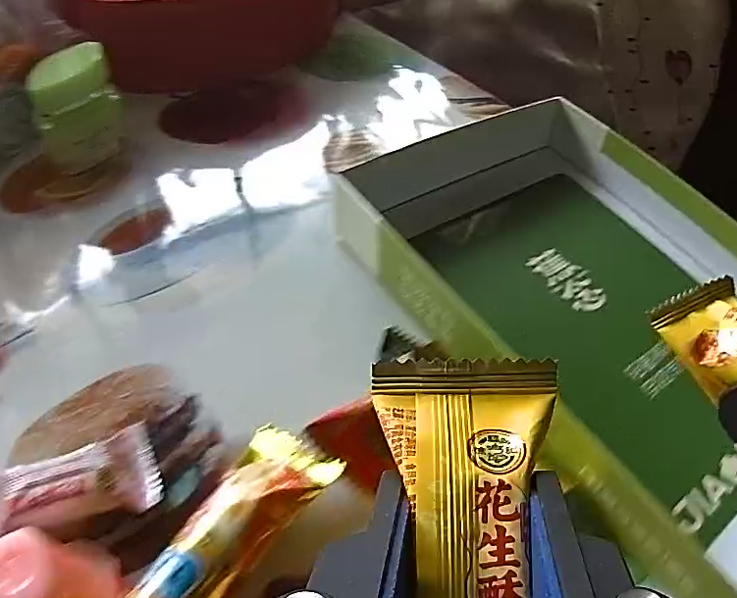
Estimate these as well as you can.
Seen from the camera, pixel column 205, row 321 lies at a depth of 25.8 centimeters.
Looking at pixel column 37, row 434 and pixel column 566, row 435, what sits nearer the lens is pixel column 566, row 435.
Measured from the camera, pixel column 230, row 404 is 23.1 centimeters away.
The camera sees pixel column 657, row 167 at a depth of 27.7 centimeters.
